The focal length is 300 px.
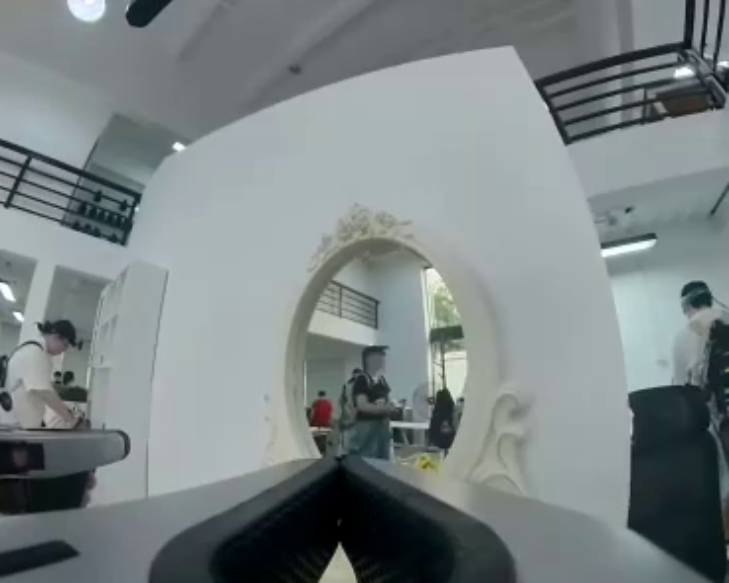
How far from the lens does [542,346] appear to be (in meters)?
0.463

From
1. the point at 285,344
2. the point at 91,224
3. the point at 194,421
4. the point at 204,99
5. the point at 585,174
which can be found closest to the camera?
the point at 285,344

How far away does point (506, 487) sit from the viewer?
1.292 ft

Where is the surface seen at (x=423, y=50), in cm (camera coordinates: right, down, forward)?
(93.4, -360.7, 382.0)

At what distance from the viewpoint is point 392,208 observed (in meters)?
0.727

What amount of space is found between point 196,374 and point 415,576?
1.304m

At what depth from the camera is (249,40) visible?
140.77 inches

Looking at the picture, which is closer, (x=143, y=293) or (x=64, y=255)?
(x=143, y=293)

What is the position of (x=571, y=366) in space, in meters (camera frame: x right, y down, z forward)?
(0.341, 0.117, 0.430)

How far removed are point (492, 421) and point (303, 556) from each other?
0.445 meters

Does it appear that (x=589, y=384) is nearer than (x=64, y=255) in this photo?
Yes

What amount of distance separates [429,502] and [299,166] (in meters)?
1.125

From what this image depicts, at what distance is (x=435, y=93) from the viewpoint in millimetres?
756

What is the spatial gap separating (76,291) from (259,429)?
4.441 meters

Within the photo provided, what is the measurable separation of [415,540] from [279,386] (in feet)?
2.368

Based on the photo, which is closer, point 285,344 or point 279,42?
point 285,344

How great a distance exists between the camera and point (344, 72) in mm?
4141

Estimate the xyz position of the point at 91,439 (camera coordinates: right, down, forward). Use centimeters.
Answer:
(-20.4, 10.9, 15.6)

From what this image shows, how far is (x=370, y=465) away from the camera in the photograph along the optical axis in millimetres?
96

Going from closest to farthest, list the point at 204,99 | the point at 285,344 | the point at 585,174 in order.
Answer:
the point at 285,344, the point at 585,174, the point at 204,99

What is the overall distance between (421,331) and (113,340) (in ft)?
5.720

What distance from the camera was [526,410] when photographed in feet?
1.455

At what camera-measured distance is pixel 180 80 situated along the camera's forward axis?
3771 millimetres
